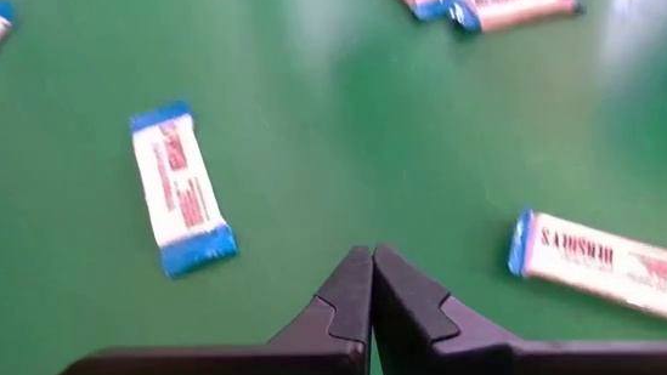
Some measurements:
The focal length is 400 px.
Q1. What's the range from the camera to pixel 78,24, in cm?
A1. 26.9 cm.

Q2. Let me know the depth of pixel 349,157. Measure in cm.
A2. 20.9 cm.

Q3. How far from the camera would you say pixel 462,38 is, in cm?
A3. 25.6 cm.

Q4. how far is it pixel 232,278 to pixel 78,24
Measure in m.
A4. 0.219 m.

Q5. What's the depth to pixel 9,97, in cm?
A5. 23.5 cm.

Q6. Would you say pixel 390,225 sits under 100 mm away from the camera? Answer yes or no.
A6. No.

